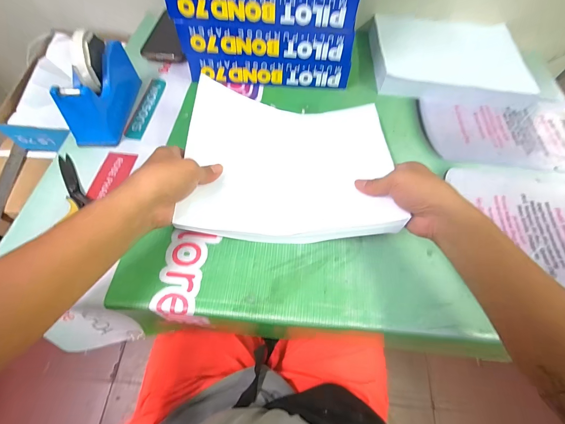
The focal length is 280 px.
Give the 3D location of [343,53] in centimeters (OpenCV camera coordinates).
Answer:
(9.9, -25.5, 45.8)

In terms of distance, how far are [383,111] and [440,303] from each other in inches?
12.80

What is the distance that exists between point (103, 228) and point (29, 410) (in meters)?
0.999

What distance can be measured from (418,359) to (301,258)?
890 millimetres

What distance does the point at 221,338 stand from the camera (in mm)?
474

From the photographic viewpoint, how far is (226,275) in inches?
13.26

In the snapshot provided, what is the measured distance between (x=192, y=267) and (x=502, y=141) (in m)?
0.532

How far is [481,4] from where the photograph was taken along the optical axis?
61.8 centimetres

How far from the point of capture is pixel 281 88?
522mm

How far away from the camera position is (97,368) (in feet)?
3.091

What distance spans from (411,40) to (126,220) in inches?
23.40

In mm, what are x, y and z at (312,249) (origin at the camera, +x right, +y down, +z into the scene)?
(38, 48, 361)

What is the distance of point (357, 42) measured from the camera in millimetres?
593

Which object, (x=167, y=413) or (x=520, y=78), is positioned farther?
(x=520, y=78)

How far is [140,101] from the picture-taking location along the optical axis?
0.477 meters

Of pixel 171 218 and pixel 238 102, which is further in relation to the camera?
pixel 238 102

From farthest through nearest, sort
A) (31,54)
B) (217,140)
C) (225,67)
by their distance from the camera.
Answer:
(31,54) → (225,67) → (217,140)

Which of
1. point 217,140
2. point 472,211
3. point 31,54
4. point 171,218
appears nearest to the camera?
point 472,211

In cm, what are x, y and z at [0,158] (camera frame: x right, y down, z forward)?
(-57.7, -11.0, 58.1)

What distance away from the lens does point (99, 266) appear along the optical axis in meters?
0.264

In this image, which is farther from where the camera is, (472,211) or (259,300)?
(259,300)

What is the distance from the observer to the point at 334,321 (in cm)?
31.9

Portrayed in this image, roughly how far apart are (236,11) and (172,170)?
284 mm
